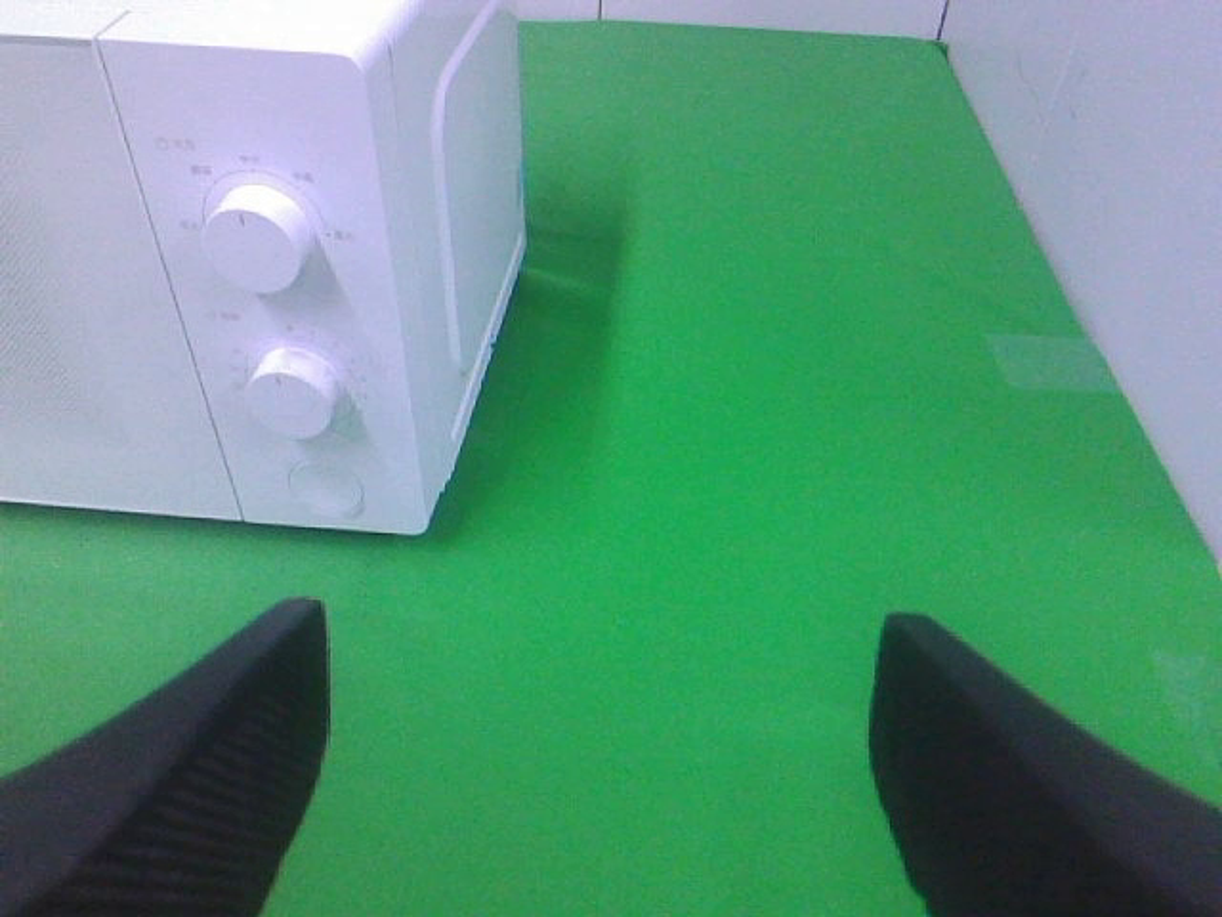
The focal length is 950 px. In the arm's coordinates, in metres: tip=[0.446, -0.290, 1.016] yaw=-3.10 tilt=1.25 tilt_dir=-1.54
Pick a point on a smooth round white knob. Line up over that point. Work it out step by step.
Smooth round white knob: at (256, 234)
Spot straight below the gripper: below the image
Error right in the image ≈ -0.121 m
Error up in the image ≈ 0.239 m
Image right, in the arm's axes = (cos(yaw), sin(yaw)) = (cos(-3.10), sin(-3.10)) = (-0.999, -0.042)
Image up, in the arm's axes = (-sin(yaw), cos(yaw)) = (0.042, -0.999)
Move = error right × image right + error up × image up = -0.121 × (-0.999, -0.042) + 0.239 × (0.042, -0.999) = (0.131, -0.234) m
New position = tip + move = (0.446, -0.290) + (0.131, -0.234) = (0.577, -0.524) m
Length of the move = √(0.131² + (-0.234)²) = 0.268 m
Already lined up (within 0.02 m)? 0.268 ≥ 0.02, so no
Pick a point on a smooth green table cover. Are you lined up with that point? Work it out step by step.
Smooth green table cover: at (757, 438)
Spot straight below the gripper: below the image
Error right in the image ≈ 0.100 m
Error up in the image ≈ 0.347 m
Image right, in the arm's axes = (cos(yaw), sin(yaw)) = (cos(-3.10), sin(-3.10)) = (-0.999, -0.042)
Image up, in the arm's axes = (-sin(yaw), cos(yaw)) = (0.042, -0.999)
Move = error right × image right + error up × image up = 0.100 × (-0.999, -0.042) + 0.347 × (0.042, -0.999) = (-0.085, -0.351) m
New position = tip + move = (0.446, -0.290) + (-0.085, -0.351) = (0.361, -0.641) m
Length of the move = √((-0.085)² + (-0.351)²) = 0.361 m
Lined up (within 0.02 m)? 0.361 ≥ 0.02, so no
